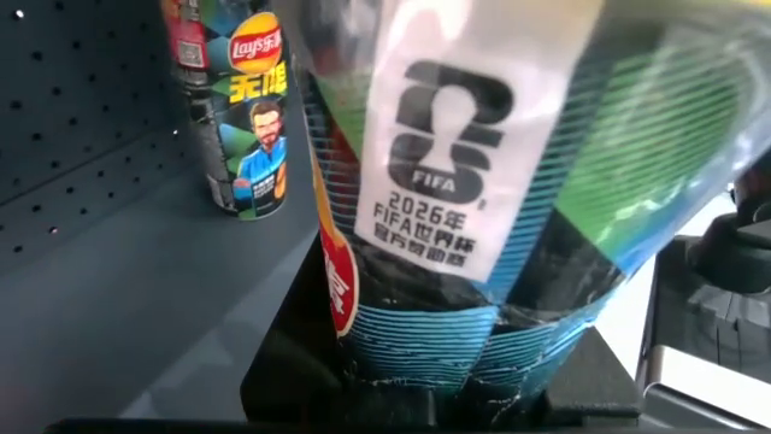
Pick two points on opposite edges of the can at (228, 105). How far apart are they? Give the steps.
Actual size ~ 7.1 cm
Edges: (190, 113), (285, 95)
Size in the image = sqrt((285 - 190)**2 + (113 - 95)**2) = 97 px
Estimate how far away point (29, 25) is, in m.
0.239
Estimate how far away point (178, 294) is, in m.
0.302
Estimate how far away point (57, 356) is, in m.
0.255
